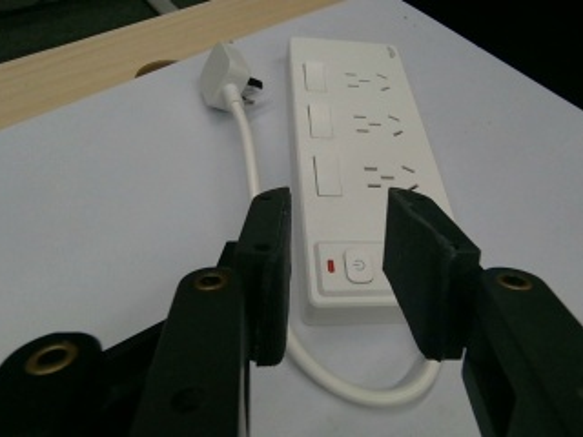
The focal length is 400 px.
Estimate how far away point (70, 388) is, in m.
0.05
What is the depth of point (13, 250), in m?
0.20
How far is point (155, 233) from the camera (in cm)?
21.5
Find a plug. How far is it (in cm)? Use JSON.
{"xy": [225, 79], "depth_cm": 24.7}
